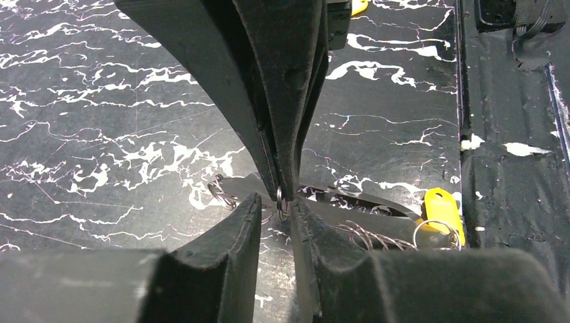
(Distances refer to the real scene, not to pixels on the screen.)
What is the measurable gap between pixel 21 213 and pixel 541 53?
50.7cm

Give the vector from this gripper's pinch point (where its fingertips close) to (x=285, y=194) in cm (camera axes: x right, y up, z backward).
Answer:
(0.5, 0.2, -0.1)

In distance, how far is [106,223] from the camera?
258mm

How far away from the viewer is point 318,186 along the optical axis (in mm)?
237

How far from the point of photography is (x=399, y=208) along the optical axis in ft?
0.706

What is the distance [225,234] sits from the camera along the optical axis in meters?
0.090

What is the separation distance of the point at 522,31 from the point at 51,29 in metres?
0.583

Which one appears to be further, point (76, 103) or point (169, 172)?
point (76, 103)

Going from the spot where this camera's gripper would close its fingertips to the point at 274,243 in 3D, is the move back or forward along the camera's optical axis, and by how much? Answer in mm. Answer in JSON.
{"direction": "forward", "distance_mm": 74}

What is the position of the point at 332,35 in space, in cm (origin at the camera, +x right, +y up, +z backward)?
(2.4, 5.9, -13.2)

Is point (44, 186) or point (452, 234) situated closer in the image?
point (452, 234)

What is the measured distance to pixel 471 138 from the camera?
236mm

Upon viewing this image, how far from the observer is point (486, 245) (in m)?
0.199

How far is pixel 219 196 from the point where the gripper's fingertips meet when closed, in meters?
0.108

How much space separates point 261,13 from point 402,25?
28.5cm

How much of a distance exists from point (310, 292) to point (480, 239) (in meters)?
0.195

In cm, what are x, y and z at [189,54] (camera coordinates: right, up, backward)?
(-2.8, 3.4, -9.0)

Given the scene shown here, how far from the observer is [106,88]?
0.340m

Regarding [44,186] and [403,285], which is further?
[44,186]

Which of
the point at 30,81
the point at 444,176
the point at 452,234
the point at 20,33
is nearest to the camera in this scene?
the point at 452,234

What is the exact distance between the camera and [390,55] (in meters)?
0.286

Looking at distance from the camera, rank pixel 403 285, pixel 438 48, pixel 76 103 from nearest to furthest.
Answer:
pixel 403 285 < pixel 438 48 < pixel 76 103

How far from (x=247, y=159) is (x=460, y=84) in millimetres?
202

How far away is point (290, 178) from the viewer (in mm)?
140

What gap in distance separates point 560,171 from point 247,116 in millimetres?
241

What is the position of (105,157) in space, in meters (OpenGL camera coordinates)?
(-0.176, 0.007, -0.292)

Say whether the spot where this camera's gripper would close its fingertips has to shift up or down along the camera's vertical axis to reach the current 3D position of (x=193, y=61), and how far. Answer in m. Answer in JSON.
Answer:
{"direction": "up", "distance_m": 0.050}
